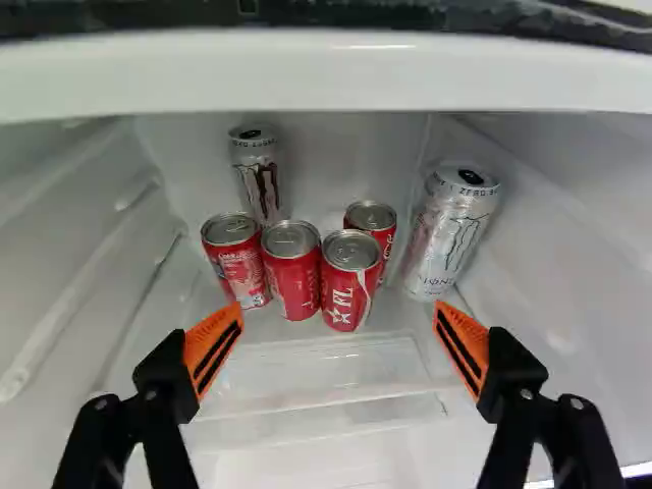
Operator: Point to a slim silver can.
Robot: (257, 176)
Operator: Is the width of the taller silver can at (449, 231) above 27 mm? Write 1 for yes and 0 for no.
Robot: 1
